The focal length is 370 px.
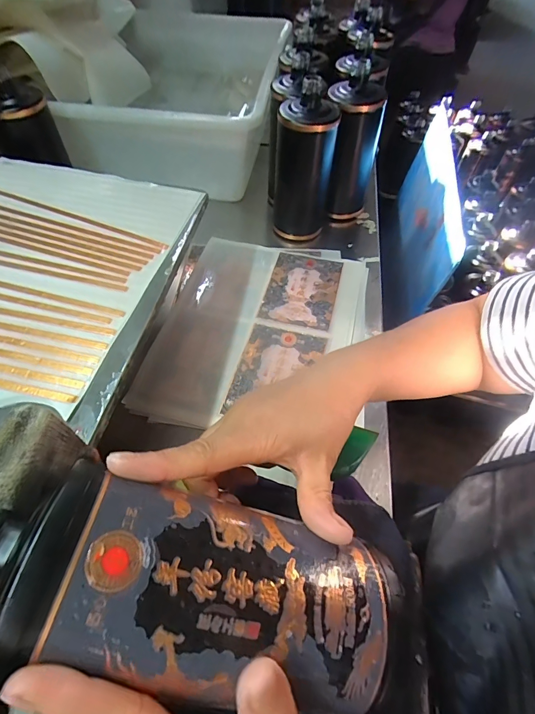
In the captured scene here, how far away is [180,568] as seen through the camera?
14.4 cm

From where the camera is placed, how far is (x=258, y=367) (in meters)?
0.45

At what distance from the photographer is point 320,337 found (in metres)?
0.47

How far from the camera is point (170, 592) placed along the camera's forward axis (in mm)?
139

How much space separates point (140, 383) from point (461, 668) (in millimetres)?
368

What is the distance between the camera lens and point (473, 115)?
127.1 centimetres

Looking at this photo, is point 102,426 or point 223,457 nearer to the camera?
point 223,457

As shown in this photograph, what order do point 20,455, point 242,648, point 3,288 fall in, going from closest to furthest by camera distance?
point 242,648 → point 20,455 → point 3,288

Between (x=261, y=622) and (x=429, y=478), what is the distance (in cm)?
103.5

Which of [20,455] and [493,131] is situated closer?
[20,455]

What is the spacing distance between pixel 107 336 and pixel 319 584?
0.24m

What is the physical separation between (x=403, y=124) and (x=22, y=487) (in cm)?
161.0

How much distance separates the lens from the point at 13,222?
398 mm

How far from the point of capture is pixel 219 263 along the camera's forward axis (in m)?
0.55

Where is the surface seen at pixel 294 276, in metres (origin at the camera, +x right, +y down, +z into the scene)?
(0.040, -0.120, 0.543)

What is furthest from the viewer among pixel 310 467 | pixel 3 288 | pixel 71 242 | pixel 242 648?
pixel 71 242

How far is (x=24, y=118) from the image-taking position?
474 millimetres

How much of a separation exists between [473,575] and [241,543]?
0.15m

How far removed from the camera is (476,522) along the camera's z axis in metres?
0.24

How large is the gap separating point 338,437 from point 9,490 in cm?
17.5

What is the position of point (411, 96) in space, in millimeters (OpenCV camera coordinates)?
(538, -973, 1368)

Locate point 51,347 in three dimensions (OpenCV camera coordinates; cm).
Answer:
(-17.7, -0.8, 29.9)

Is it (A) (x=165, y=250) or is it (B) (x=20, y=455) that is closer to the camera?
(B) (x=20, y=455)
